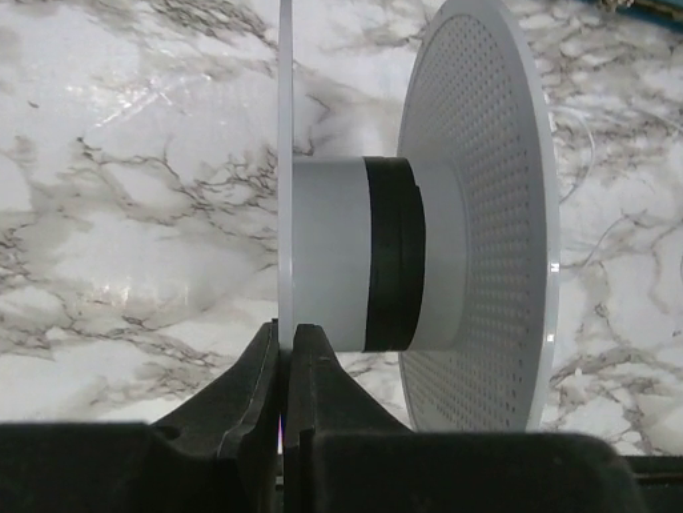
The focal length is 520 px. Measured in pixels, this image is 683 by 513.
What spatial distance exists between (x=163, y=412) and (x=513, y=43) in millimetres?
329

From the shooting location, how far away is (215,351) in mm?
362

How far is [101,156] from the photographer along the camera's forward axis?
1.066ft

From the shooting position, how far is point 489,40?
16.0cm

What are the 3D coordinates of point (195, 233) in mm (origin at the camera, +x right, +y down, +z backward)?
(-98, -15, -344)

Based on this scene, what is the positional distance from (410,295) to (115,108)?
24.1 cm

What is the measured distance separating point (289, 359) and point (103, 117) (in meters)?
0.270

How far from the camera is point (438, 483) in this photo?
3.3cm

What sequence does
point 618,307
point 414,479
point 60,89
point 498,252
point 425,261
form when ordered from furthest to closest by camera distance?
point 618,307
point 60,89
point 425,261
point 498,252
point 414,479

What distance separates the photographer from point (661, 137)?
1.244ft

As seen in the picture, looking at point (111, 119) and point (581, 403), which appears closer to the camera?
point (111, 119)

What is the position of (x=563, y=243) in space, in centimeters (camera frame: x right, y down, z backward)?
(16.1, -0.9, -38.5)

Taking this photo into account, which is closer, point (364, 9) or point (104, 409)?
point (364, 9)

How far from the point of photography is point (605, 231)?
38.8 cm

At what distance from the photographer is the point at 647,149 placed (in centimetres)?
37.9

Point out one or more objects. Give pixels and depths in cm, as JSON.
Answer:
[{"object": "white spool", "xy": [352, 259], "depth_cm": 17.7}]

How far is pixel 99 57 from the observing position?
1.028ft

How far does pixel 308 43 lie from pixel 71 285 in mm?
221
